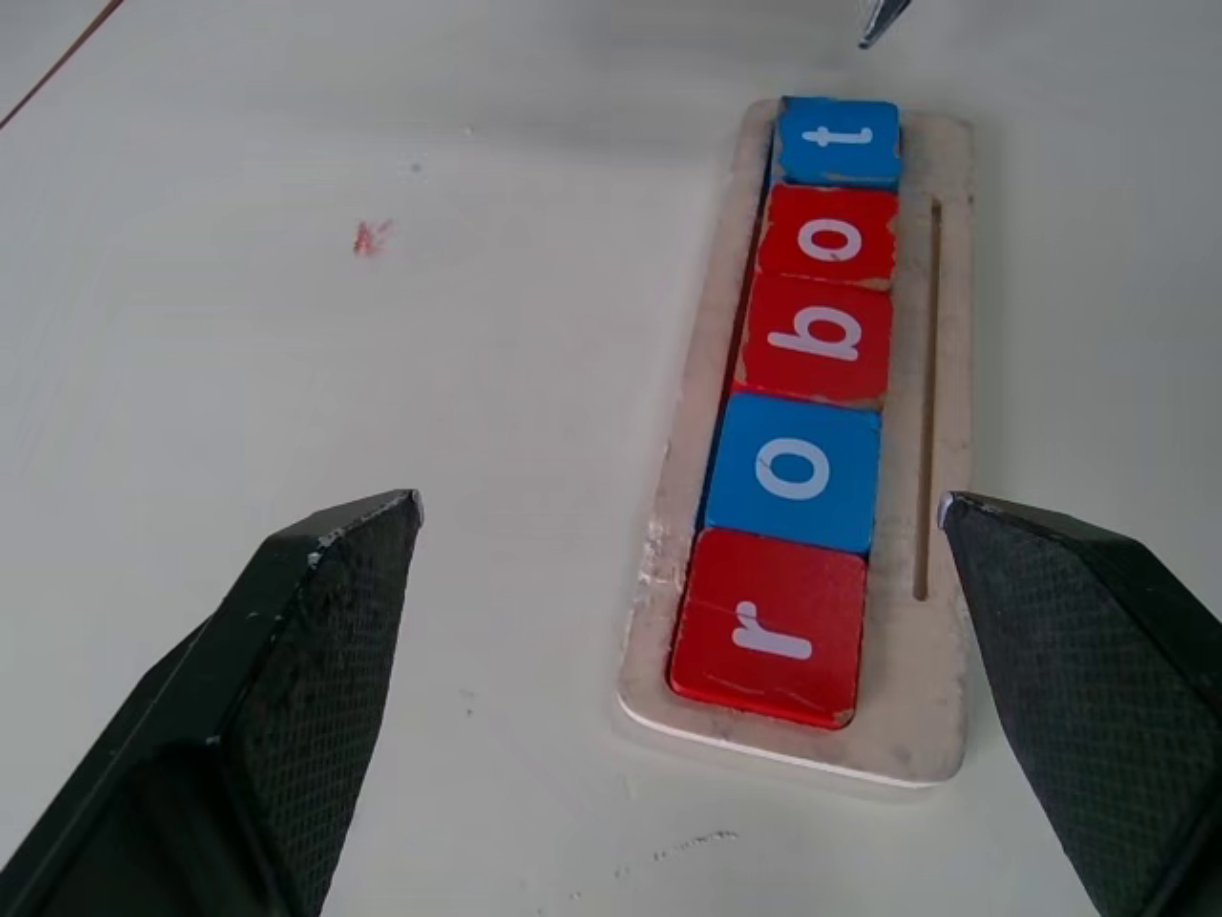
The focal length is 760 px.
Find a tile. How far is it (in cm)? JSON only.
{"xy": [770, 619], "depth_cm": 12.9}
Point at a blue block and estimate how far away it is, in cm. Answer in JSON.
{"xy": [795, 467], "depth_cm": 14.3}
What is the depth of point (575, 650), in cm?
14.0
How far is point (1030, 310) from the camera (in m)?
0.18
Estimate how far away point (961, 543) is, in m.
0.10
